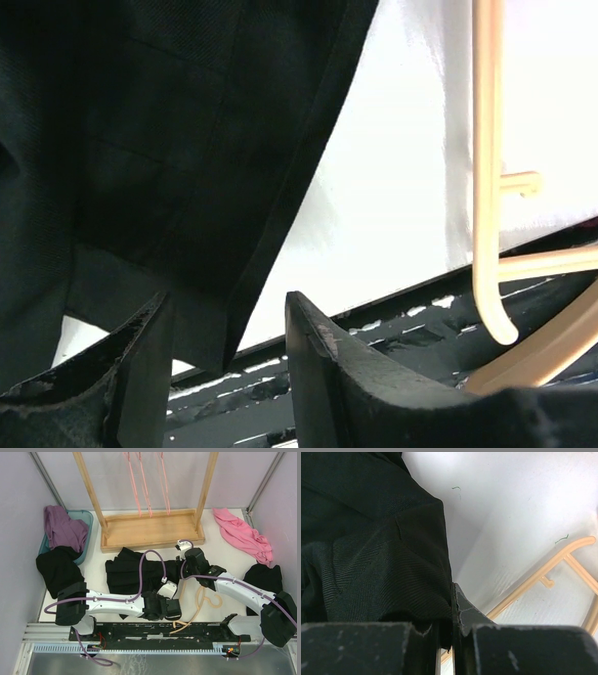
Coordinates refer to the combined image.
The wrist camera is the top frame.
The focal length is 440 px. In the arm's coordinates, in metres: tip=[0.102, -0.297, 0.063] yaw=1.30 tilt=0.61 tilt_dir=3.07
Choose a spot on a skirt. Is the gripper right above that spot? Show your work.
Skirt: pixel (50, 154)
Spot straight below the gripper: (243, 266)
Gap right in the image ~ -0.060 m
Gap up in the image ~ 0.049 m
Image right, in the arm's axes = (cos(yaw), sin(yaw)) = (cos(1.30), sin(1.30)) = (0.267, 0.964)
Image up, in the arm's axes = (-sin(yaw), cos(yaw)) = (-0.964, 0.267)
Move = gap right * image right + gap up * image up = -0.060 * (0.267, 0.964) + 0.049 * (-0.964, 0.267) = (-0.063, -0.045) m
Target = tip + move = (0.102, -0.297) + (-0.063, -0.045) = (0.039, -0.342) m
Distance to move = sqrt((-0.063)**2 + (-0.045)**2) = 0.077 m
Lined up (within 0.02 m)? 0.077 >= 0.02, so no
